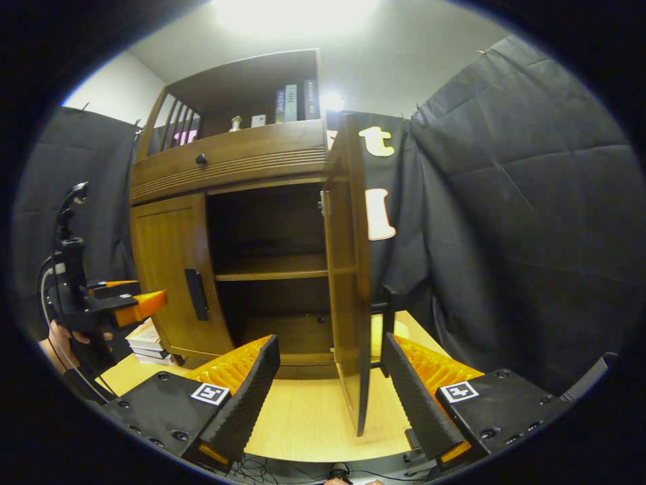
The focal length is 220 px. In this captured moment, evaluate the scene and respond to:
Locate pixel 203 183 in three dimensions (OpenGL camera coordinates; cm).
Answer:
(-26.2, 14.7, -40.5)

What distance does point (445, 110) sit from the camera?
2.634ft

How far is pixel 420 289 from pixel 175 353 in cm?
119.3

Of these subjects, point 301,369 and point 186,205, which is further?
point 301,369

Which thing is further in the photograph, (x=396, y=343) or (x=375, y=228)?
(x=375, y=228)

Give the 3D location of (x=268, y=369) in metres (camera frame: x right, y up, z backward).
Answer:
(-0.036, -0.091, -0.112)

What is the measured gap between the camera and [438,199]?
39.69 inches

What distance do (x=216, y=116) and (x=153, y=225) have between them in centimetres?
64.6

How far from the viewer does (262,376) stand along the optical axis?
9.9 centimetres

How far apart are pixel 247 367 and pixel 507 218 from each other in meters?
0.932

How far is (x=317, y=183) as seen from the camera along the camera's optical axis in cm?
45.7

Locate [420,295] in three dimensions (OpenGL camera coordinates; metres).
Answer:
(0.551, -0.339, -1.103)

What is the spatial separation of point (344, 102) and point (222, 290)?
1550 millimetres

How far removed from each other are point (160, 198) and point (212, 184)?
0.157m

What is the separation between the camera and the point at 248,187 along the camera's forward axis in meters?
0.421

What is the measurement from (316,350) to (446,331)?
0.765 meters

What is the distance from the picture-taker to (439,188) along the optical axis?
1001 millimetres

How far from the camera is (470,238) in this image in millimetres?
825

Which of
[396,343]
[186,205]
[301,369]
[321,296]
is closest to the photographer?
[396,343]

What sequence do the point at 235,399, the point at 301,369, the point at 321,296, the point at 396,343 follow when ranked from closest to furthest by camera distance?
1. the point at 235,399
2. the point at 396,343
3. the point at 301,369
4. the point at 321,296

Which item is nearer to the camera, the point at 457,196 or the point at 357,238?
the point at 357,238

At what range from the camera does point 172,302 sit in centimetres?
42.7

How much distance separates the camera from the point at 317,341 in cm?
59.7
